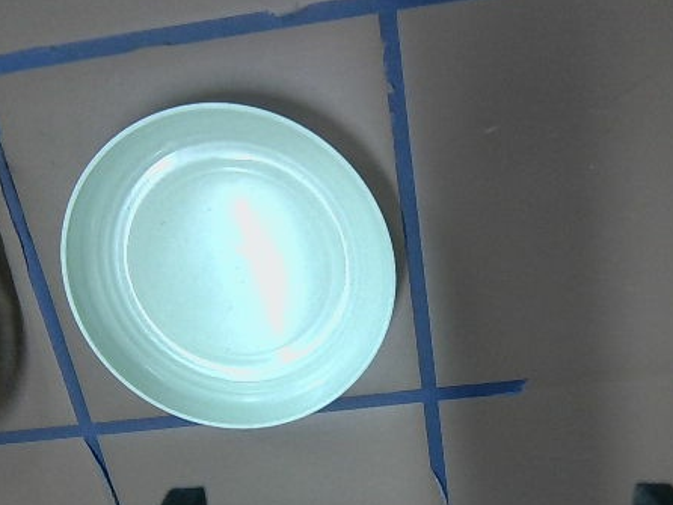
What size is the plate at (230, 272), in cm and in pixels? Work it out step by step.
Real size ≈ 19.5 cm
Edge pixels: (107, 144), (349, 386)
Size in pixels = √((349 - 107)² + (386 - 144)²) = 342 px
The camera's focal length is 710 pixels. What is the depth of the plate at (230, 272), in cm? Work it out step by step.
Depth = focal length × real size / size in pixels = 710 × 19.5 / 342 = 40.5 cm
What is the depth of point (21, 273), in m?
0.444
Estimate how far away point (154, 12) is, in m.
0.382
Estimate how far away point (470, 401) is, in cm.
46.4
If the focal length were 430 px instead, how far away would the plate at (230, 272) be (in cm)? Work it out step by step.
Depth = focal length × real size / size in pixels = 430 × 19.5 / 342 = 24.5 cm
